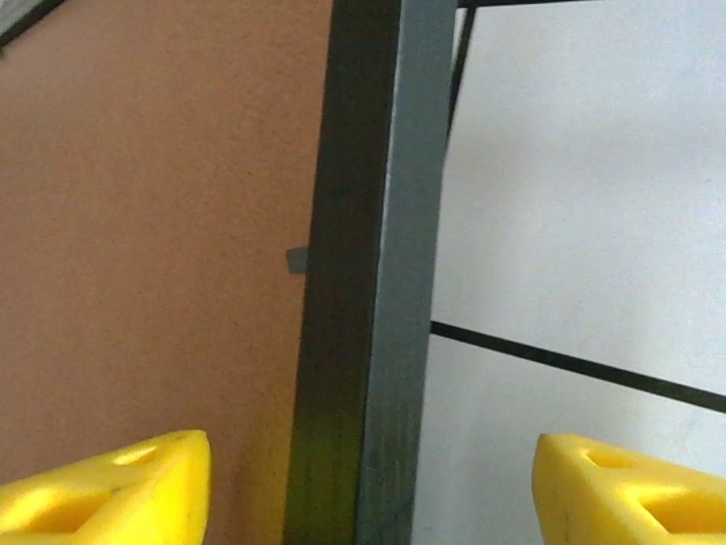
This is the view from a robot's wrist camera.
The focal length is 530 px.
Question: Order pixel [662, 345] and the rail located at [380, 208] by distance to the camera: which is closest?
Answer: the rail located at [380, 208]

Question: Tell me if pixel [634, 202] is nearer to the camera than 6 cm. Answer yes or no.
Answer: no

Question: what is distance of pixel [672, 423] to the camera
Answer: 12.4 cm

Question: What is the distance between pixel [675, 112] and the rail located at [380, 208], measured point to point?
Answer: 9.6 cm

